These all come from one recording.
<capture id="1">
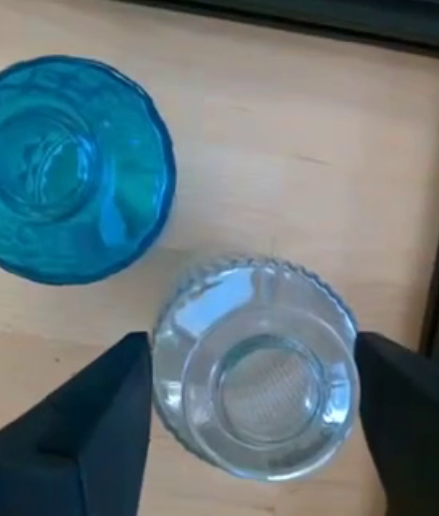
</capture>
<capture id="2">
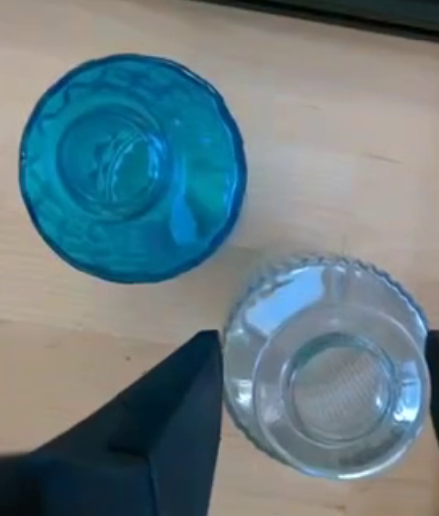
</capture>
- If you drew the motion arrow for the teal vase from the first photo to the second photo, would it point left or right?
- right
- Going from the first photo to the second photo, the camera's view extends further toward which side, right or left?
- left
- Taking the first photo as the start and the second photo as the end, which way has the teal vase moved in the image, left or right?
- right
